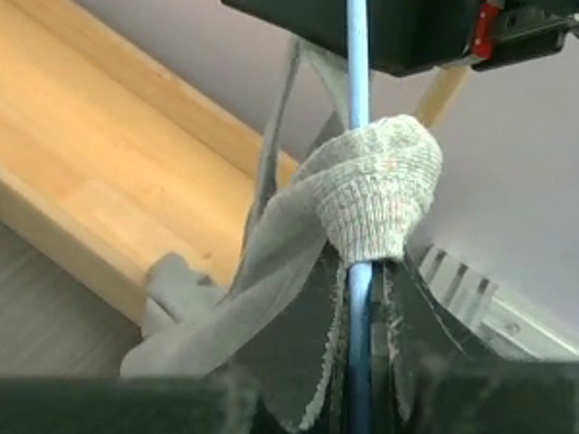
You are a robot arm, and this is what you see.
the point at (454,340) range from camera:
9 cm
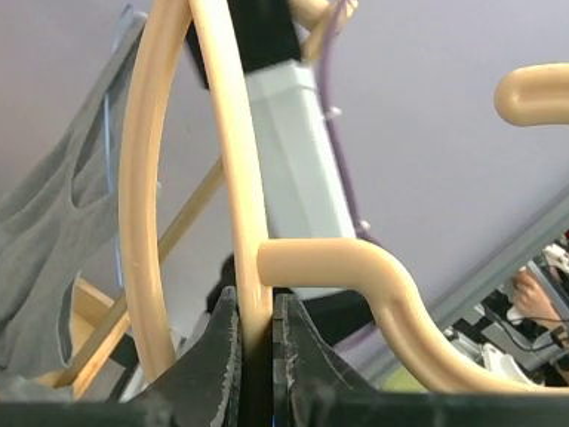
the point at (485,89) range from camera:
67 cm
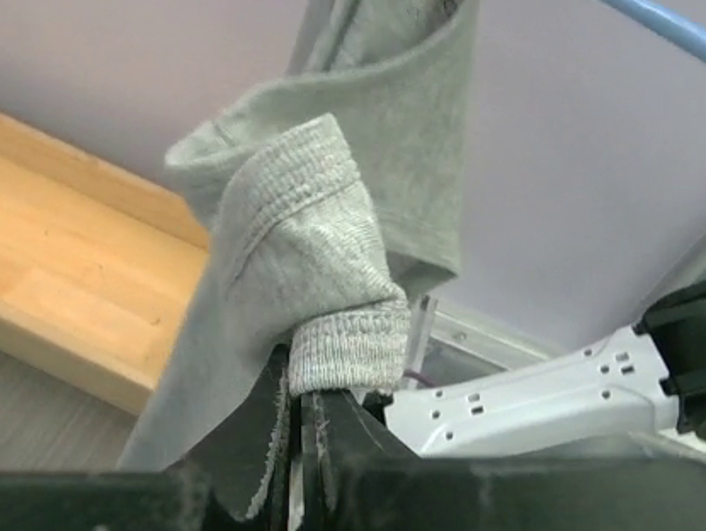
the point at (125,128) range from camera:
76 cm
